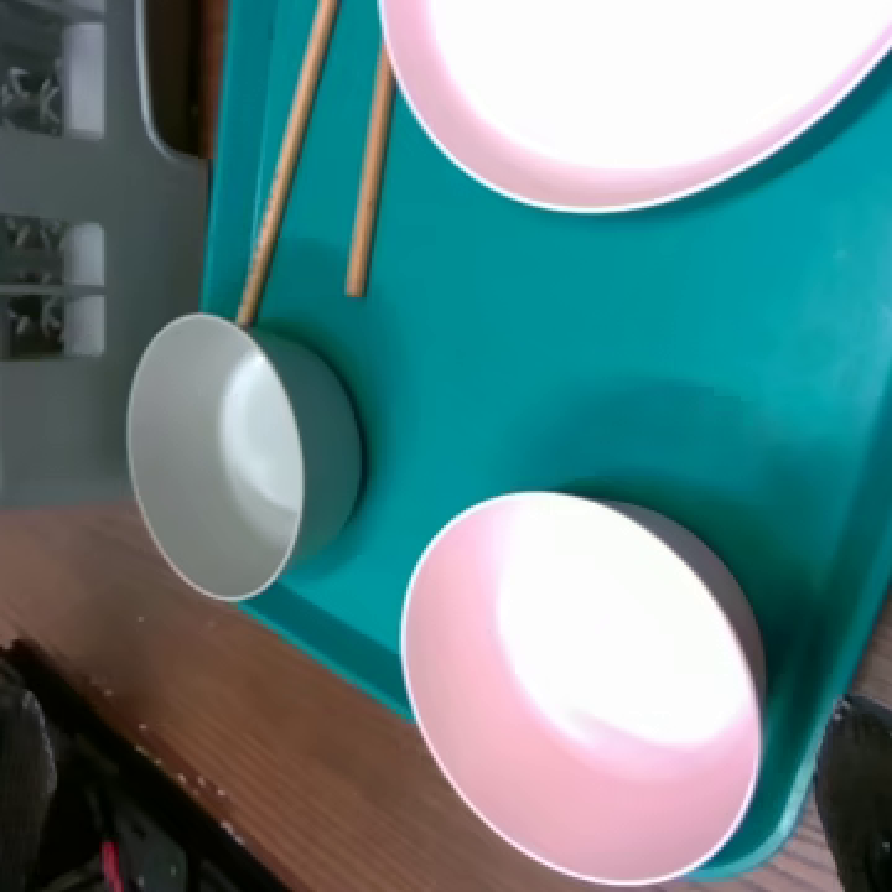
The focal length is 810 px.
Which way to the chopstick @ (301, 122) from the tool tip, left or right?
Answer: Left.
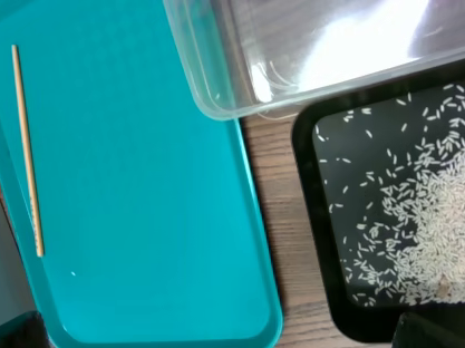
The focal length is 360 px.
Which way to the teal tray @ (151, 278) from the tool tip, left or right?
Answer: Left.
